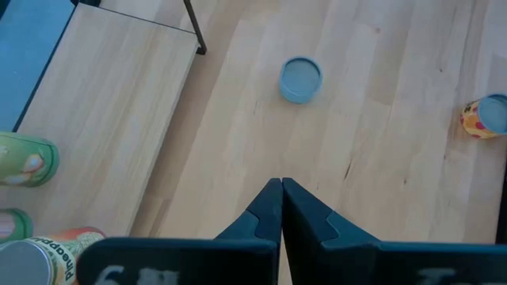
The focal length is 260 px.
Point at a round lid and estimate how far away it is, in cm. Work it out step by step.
Position in the image: (492, 112)
Edges: (492, 95), (492, 131)
Size in the image = 131 - 95 = 36 px
Physical size ≈ 5.6 cm
Depth = focal length · physical size / size in the image = 260 · 5.6 / 36 = 40.4 cm
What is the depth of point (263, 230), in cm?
6.2
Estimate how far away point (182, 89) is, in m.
0.41
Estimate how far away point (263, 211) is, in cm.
7.3
